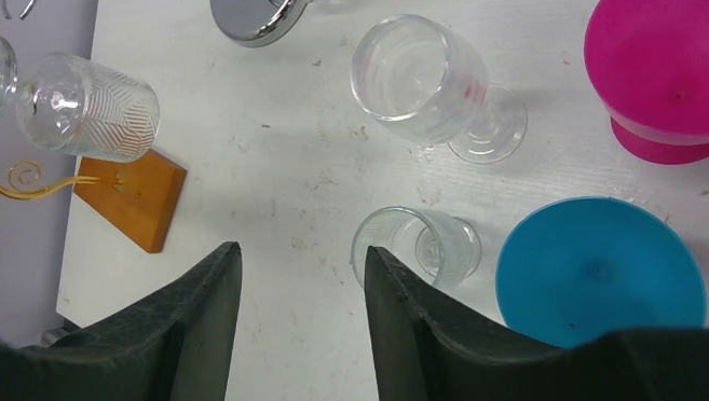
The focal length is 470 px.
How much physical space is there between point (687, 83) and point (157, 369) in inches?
9.60

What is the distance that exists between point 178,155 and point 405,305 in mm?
566

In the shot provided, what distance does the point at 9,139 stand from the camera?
645mm

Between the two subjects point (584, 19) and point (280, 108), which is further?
point (280, 108)

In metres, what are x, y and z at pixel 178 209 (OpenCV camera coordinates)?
(-0.231, 0.012, 0.595)

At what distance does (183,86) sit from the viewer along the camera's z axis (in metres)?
0.599

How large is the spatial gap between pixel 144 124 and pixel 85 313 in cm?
50.5

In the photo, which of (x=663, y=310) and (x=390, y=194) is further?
(x=390, y=194)

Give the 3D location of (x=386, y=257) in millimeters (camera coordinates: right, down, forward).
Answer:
(8, 15, 130)

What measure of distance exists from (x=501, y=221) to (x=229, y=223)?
30.8cm

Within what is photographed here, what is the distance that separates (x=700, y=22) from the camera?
0.218 meters

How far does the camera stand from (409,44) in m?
0.251

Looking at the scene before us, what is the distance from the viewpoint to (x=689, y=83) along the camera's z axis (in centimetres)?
21.7

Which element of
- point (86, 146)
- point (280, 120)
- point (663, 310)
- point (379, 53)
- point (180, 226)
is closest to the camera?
point (663, 310)

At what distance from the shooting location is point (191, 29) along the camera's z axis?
1.951 ft

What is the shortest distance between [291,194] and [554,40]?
28.5cm

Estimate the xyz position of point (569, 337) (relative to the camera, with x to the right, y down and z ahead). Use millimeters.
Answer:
(104, 67, 238)

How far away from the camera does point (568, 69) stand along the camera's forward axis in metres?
0.381

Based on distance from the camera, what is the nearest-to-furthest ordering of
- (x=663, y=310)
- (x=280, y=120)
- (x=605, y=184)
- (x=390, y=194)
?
(x=663, y=310)
(x=605, y=184)
(x=390, y=194)
(x=280, y=120)

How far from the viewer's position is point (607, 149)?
0.367m

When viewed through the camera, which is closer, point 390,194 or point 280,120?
point 390,194

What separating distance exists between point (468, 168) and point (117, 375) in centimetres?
38.9

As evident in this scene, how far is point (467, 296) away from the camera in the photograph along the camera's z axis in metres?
0.412
